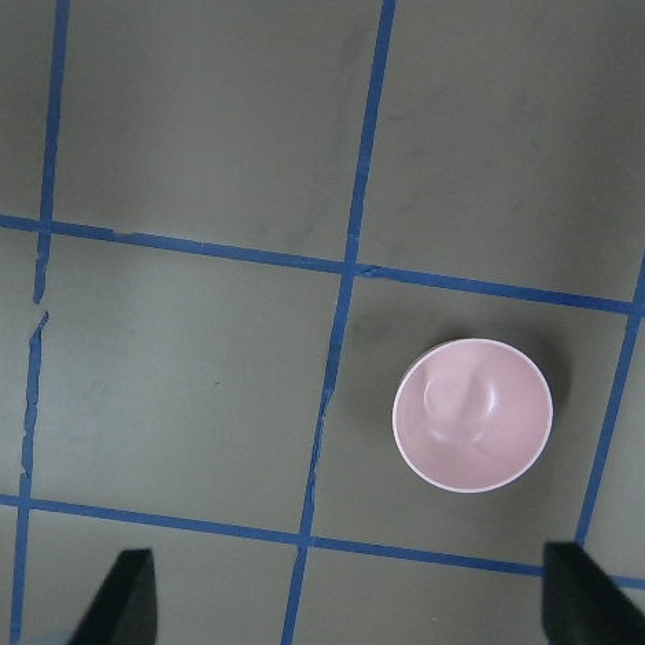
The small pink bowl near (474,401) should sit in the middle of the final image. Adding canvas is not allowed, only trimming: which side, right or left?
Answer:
left
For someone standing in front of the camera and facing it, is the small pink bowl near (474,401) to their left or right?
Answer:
left
